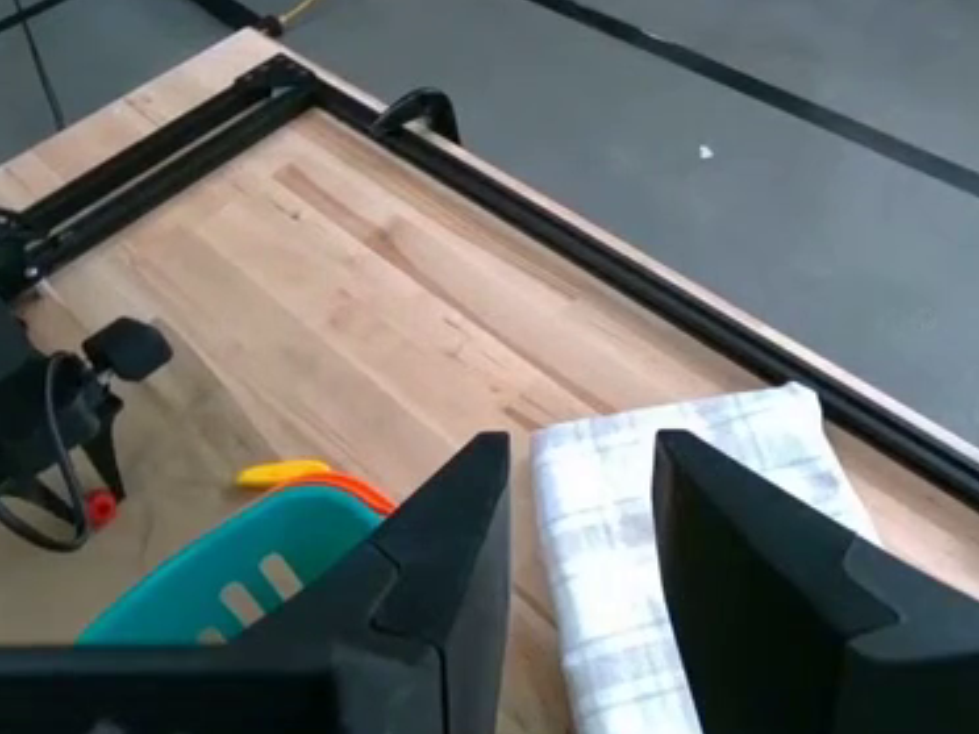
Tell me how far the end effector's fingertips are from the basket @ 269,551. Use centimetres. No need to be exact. around 43 centimeters
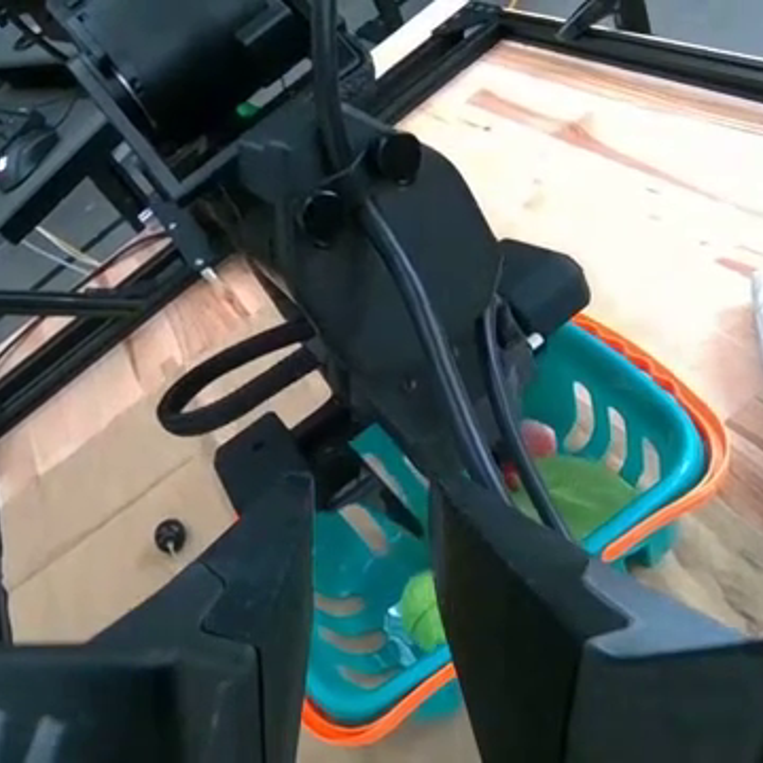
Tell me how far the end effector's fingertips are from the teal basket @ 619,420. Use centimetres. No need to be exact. around 32 centimeters
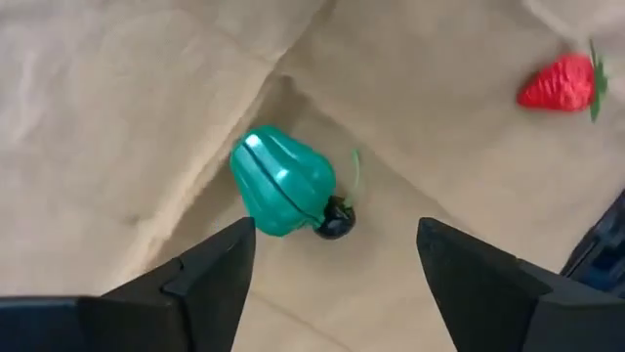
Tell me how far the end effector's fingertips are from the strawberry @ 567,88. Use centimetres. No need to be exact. around 15 centimeters
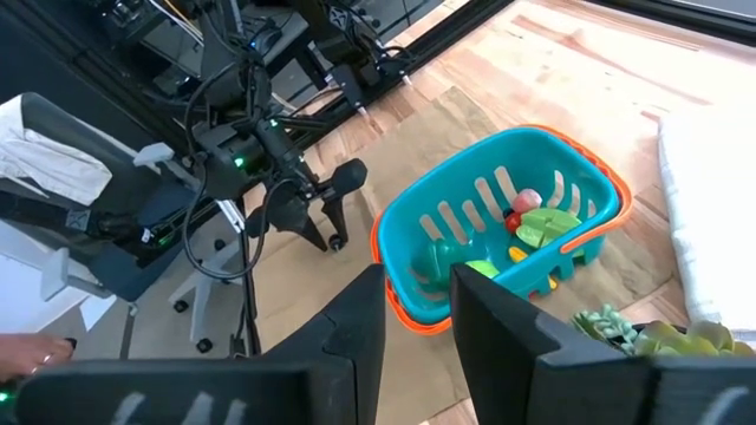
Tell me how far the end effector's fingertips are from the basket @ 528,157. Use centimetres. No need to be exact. around 37 centimeters
